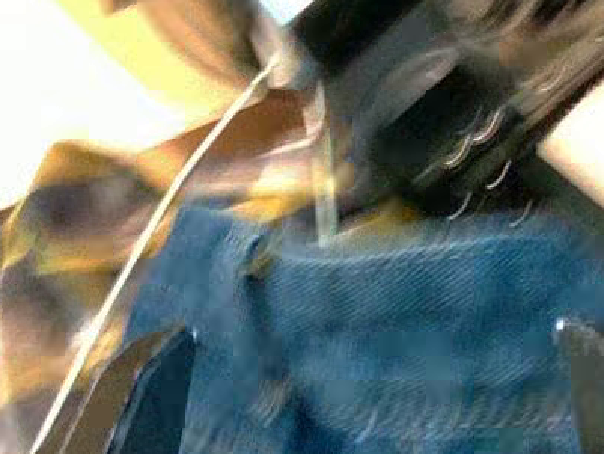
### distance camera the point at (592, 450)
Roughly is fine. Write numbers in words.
Four inches

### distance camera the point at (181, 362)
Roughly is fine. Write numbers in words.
Four inches

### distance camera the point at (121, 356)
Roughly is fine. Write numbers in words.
Four inches

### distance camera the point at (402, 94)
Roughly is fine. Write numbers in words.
Six inches

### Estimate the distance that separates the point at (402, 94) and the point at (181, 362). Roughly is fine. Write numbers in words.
Three inches

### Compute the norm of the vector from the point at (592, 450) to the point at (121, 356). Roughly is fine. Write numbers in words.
Three inches

